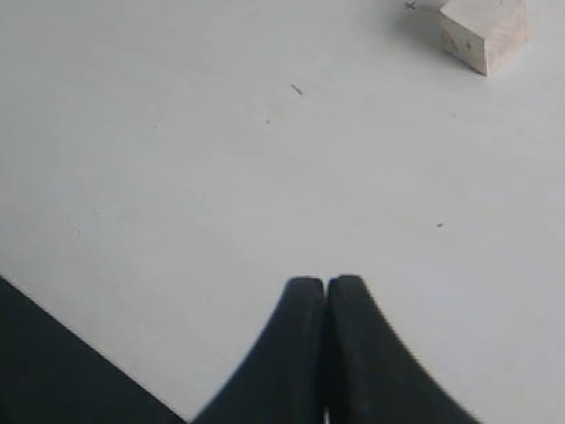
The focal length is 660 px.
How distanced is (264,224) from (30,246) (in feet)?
0.574

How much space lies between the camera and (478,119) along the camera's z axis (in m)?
0.418

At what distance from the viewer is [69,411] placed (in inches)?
17.50

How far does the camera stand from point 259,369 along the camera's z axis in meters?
0.088

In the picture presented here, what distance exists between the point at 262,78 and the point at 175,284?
6.45 inches

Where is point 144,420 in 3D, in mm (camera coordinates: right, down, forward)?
(-79, 120, 410)

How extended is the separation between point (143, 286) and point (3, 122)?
0.217 metres

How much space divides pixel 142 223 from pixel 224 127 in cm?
8.8

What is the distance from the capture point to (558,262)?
0.363m

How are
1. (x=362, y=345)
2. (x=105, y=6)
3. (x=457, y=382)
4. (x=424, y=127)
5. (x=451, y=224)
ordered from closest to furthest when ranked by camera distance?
(x=362, y=345), (x=457, y=382), (x=451, y=224), (x=424, y=127), (x=105, y=6)

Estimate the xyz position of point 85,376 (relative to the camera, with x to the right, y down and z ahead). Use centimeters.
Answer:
(-12.3, 10.1, 44.0)

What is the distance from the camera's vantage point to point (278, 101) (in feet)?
1.564

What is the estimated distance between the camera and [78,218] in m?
0.484

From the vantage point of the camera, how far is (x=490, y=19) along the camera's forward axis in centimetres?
40.1

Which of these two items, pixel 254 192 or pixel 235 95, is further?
pixel 235 95

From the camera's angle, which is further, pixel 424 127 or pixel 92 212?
pixel 92 212

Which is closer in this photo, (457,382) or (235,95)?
(457,382)

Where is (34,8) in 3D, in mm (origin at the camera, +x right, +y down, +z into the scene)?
(-230, -188, 616)

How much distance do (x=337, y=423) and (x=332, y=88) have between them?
38.6 cm

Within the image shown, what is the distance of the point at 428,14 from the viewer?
470 millimetres

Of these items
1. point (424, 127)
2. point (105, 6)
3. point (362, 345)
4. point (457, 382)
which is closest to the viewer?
point (362, 345)

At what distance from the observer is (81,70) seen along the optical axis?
0.557 metres

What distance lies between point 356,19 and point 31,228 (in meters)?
0.282
